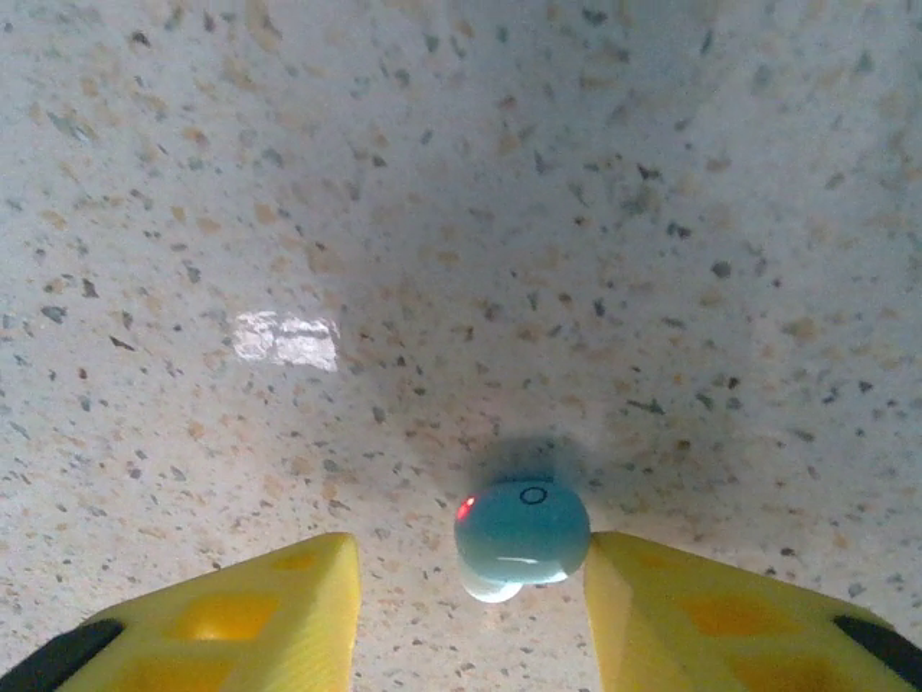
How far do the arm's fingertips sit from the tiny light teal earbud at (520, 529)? 0.5 in from the fingertips.
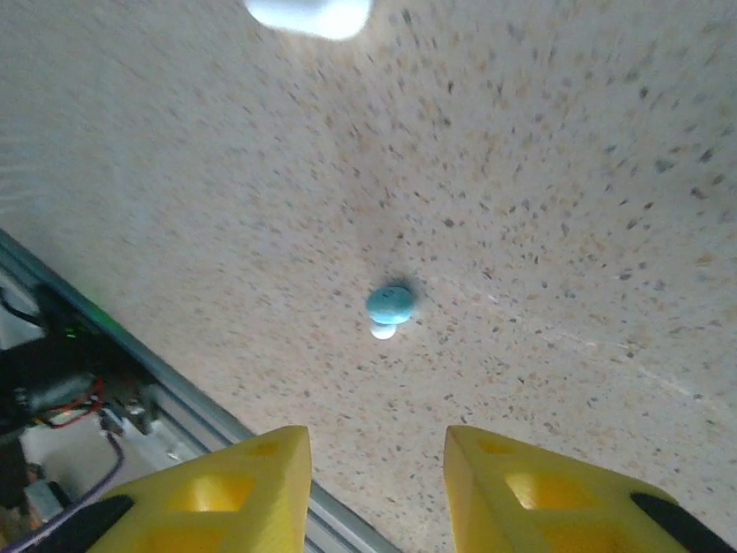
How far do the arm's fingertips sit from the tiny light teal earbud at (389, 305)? 3.8 in from the fingertips.
